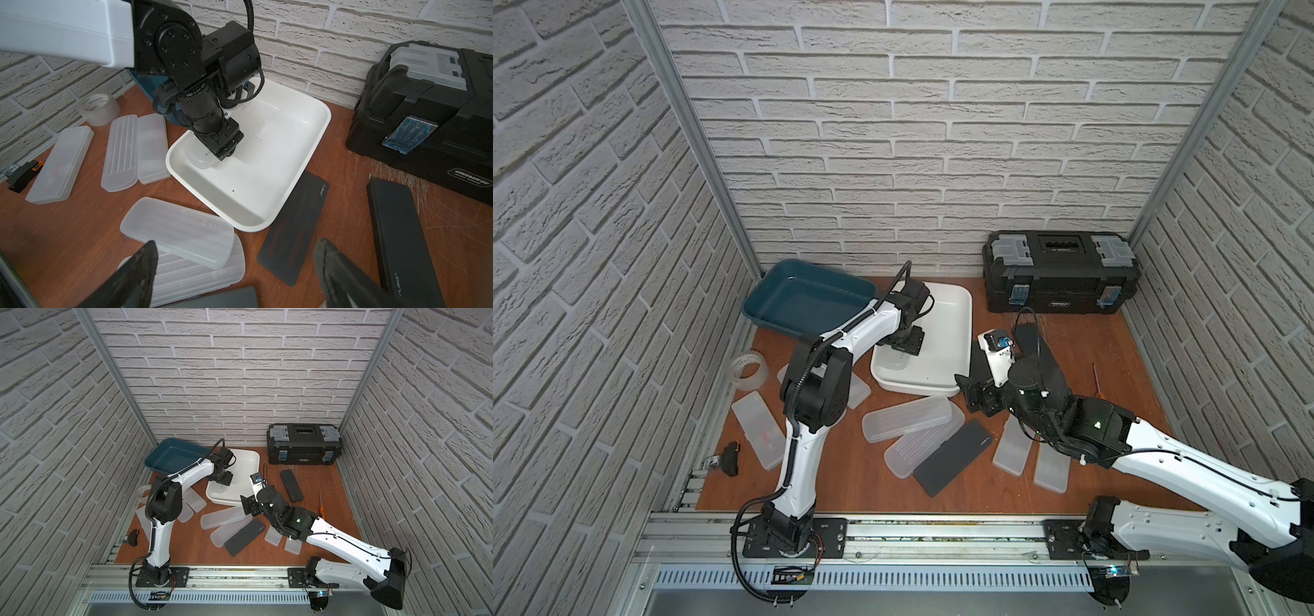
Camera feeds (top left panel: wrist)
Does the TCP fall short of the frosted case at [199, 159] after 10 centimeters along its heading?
yes
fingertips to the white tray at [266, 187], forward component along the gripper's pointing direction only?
24.8 centimeters
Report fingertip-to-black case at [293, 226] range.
25.9 centimeters
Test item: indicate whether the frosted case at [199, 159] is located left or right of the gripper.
left
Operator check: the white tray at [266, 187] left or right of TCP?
right
